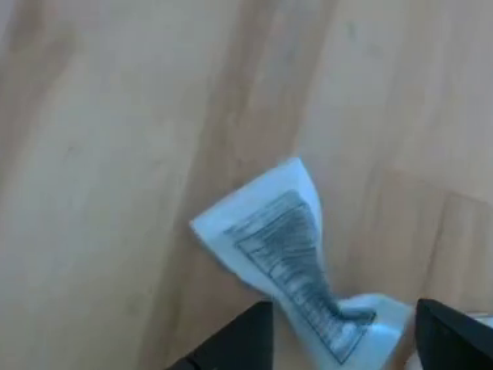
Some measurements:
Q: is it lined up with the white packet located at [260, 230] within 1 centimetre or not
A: no
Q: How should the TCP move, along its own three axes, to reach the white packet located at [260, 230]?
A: 0.8 inches to the left / 0.8 inches up / 0.3 inches forward
